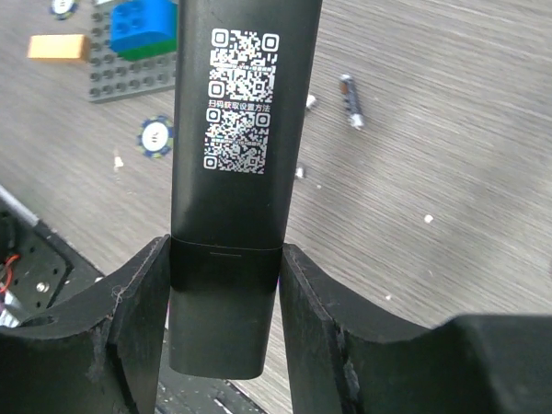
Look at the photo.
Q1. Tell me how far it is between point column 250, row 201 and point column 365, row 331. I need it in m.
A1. 0.066 m

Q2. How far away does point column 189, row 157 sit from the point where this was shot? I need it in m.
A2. 0.120 m

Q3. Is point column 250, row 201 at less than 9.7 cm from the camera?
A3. No

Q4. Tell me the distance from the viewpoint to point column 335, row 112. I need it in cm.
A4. 31.5 cm

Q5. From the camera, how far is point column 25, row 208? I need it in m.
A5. 0.406 m

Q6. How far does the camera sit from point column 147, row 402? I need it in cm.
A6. 10.6 cm

